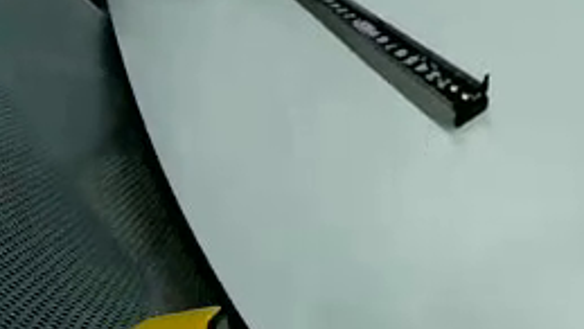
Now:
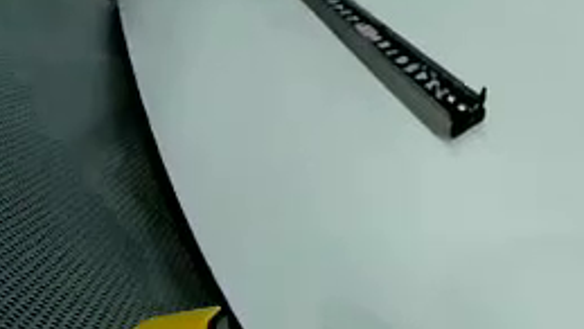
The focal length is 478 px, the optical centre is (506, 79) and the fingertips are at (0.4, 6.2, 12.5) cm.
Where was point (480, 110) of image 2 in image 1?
[483, 98]
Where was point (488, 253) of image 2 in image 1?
[496, 242]
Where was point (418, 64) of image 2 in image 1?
[418, 56]
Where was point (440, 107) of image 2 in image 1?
[443, 97]
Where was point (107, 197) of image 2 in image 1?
[105, 201]
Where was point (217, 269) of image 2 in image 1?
[219, 269]
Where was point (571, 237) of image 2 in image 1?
[580, 223]
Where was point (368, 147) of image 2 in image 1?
[369, 142]
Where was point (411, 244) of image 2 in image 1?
[418, 236]
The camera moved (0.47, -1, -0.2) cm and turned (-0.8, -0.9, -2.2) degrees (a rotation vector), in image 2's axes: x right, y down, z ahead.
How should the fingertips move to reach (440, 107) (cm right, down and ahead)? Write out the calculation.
In image 1: (443, 97)
Lens distortion: small
Corrected for the turn = (443, 97) rotated by (0.8, 0.9, 2.2) degrees = (450, 88)
Disparity in y = 88 - 107 = -19 px
Pixels from centre = 88 - 79 = 9 px
Depth = (focal length * move down - pixels from centre * move ahead) / disparity = (478 * (-1) - 9 * (-0.2)) / (-19) = (-478 - (-1.8)) / (-19) = -476.2 / (-19) = 25.1 cm
Right of the camera = (x - centre x) * depth / focal length = (440 - 506) * 25.1 / 478 = -3.5 cm
Down from the camera = (y - centre y) * depth / focal length = (107 - 79) * 25.1 / 478 = 1.5 cm
From the fingertips = (right, down, depth) - fingertips = (-3.5, 1.5, 25.1) - (0.4, 6.2, 12.5) = (-3.9, -4.7, 12.6) cm
Between the fingers? no
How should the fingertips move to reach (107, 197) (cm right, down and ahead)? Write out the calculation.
In image 1: (105, 201)
Lens distortion: too large to triangulate
Depth ≈ 19.1 cm
Right of the camera ≈ -22.2 cm
Down from the camera ≈ 6.6 cm
From the fingertips = (right, down, depth) - fingertips = (-22.2, 6.6, 19.1) - (0.4, 6.2, 12.5) = (-22.6, 0.4, 6.6) cm
Between the fingers? no
